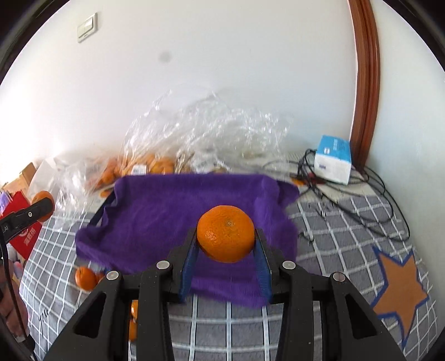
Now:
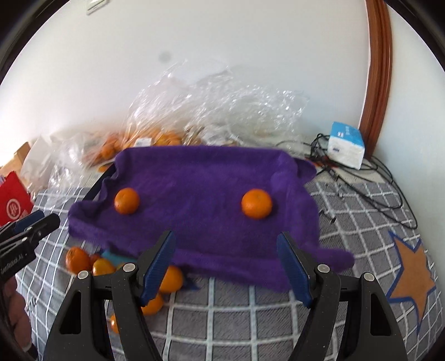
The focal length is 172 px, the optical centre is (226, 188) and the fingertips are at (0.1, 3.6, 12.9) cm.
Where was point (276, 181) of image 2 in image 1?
[258, 205]
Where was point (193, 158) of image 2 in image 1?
[184, 185]
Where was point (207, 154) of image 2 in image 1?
[195, 181]
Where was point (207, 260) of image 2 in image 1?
[192, 279]
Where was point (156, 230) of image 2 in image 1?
[151, 252]
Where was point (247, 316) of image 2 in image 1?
[224, 328]
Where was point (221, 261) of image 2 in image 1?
[204, 281]
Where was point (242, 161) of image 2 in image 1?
[228, 187]
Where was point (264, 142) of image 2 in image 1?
[250, 165]
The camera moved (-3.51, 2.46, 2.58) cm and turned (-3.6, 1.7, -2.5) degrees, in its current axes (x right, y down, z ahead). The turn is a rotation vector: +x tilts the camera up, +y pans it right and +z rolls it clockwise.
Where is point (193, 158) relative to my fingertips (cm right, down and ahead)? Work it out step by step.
In image 1: (184, 185)
Lens distortion: too large to triangulate
Depth by eye ≈ 31.4 cm
Right of the camera ≈ -6.0 cm
Down from the camera ≈ -5.7 cm
From the fingertips = (right, down, depth) - fingertips = (-6.0, -5.7, 31.4) - (0.1, 3.6, 12.9) = (-6.1, -9.3, 18.5) cm
Would the fingertips close on that exact spot? no
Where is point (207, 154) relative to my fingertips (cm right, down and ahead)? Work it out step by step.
In image 1: (195, 181)
Lens distortion: small
Corrected for the turn = (195, 181) rotated by (3.6, -1.7, 2.5) degrees = (190, 169)
Parallax in x = 190 - 207 = -17 px
Pixels from centre = 190 - 226 = -36 px
Depth = (focal length * move right - pixels from centre * move ahead) / parallax = (172 * (-3.51) - (-36) * 2.58) / (-17) = (-603.72 - (-92.88)) / (-17) = -510.84 / (-17) = 30.0 cm
Right of the camera ≈ -3.4 cm
Down from the camera ≈ -6.2 cm
From the fingertips = (right, down, depth) - fingertips = (-3.4, -6.2, 30.0) - (0.1, 3.6, 12.9) = (-3.5, -9.8, 17.1) cm
Would the fingertips close on that exact spot? no
